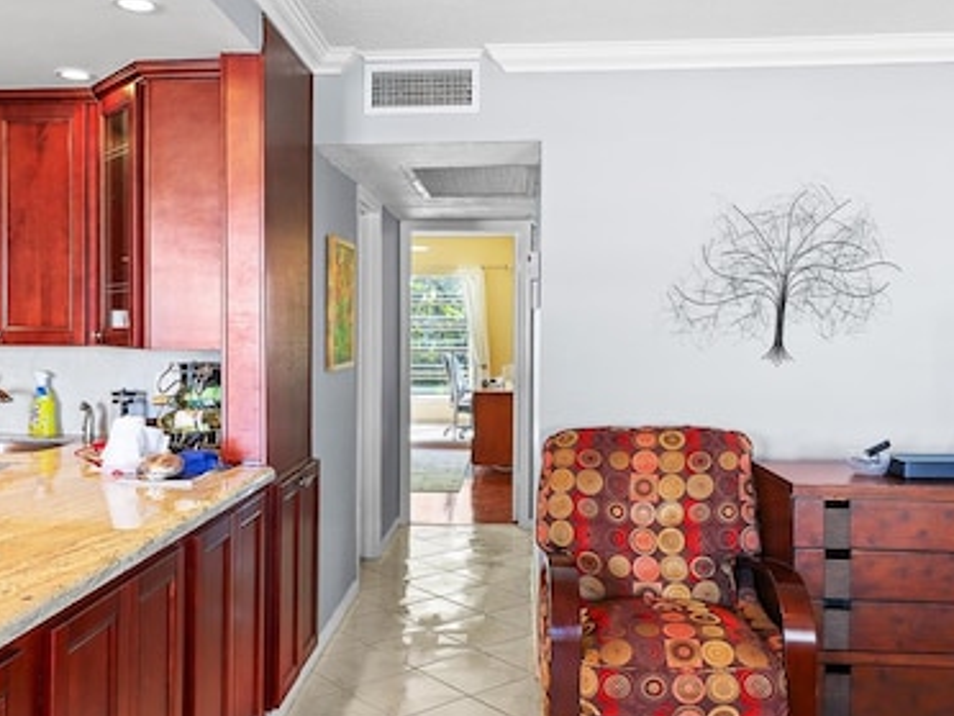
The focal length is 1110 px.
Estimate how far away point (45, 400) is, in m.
4.531
